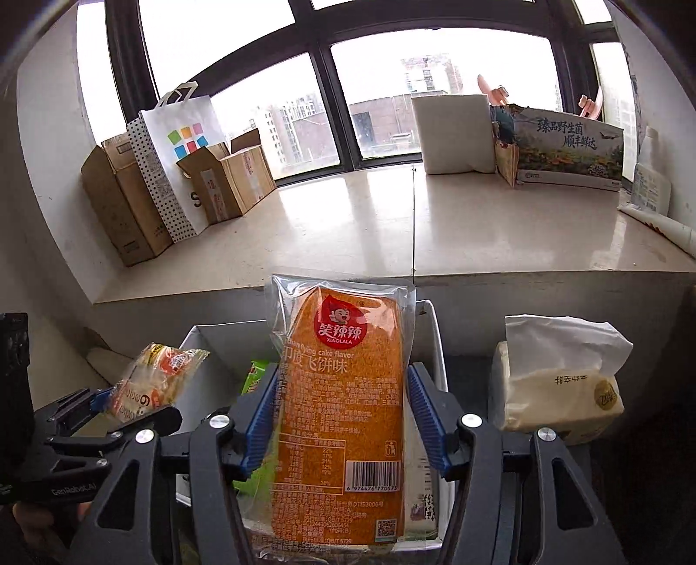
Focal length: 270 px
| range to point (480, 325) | 27.5 cm |
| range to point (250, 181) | 65.1 cm |
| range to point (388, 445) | 9.7 cm |
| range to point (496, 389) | 21.9 cm |
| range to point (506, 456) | 6.1 cm |
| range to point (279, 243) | 41.3 cm |
